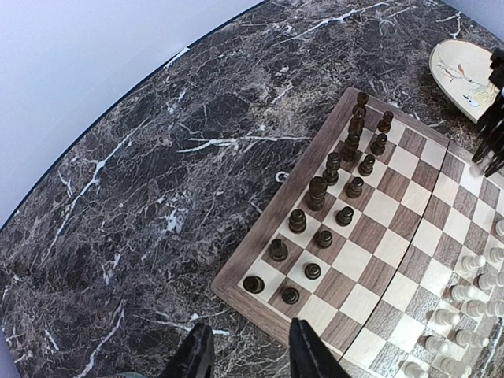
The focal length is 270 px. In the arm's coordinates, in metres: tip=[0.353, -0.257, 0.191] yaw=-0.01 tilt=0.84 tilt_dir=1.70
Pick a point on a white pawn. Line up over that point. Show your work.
White pawn: pixel (443, 316)
Spot straight below the gripper: (277, 313)
Offset right in the image ≈ 0.160 m
Offset up in the image ≈ -0.023 m
Image right, in the arm's axes = (cos(yaw), sin(yaw)) = (cos(-0.01), sin(-0.01)) = (1.000, -0.010)
Image up, in the arm's axes = (-sin(yaw), cos(yaw)) = (0.010, 1.000)
Move = offset right · image right + offset up · image up = 0.160 · (1.000, -0.010) + (-0.023) · (0.010, 1.000) = (0.160, -0.025) m
New position = tip + move = (0.353, -0.257) + (0.160, -0.025) = (0.513, -0.282) m
Distance to move = √(0.160² + (-0.025)²) = 0.162 m
Lined up to begin with (within 0.02 m)? 0.162 ≥ 0.02, so no
